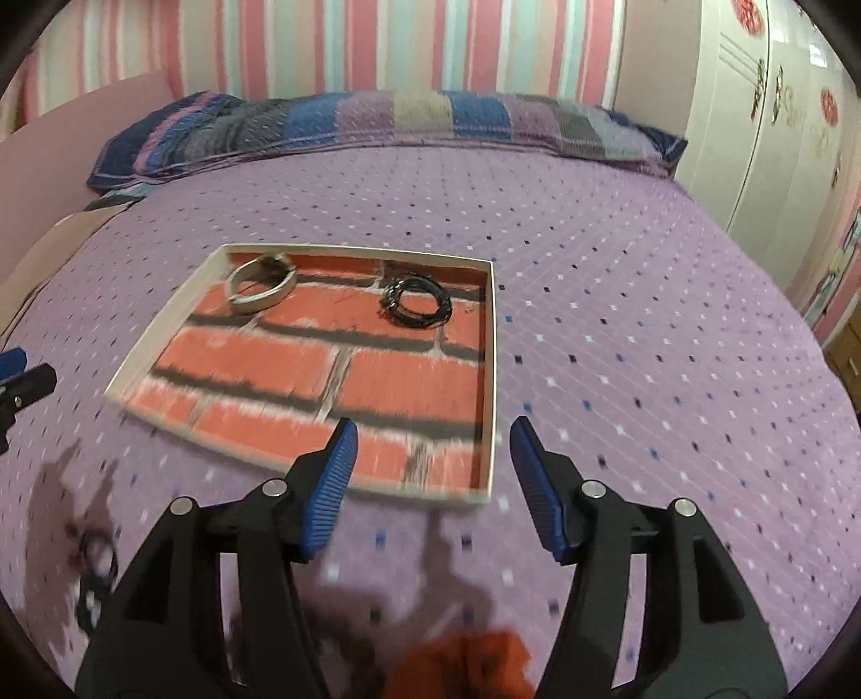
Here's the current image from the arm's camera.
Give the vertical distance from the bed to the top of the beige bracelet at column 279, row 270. around 3.7 cm
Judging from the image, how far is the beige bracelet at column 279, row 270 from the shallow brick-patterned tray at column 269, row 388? around 14.1 cm
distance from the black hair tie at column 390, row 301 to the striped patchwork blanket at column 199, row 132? around 114.1 cm
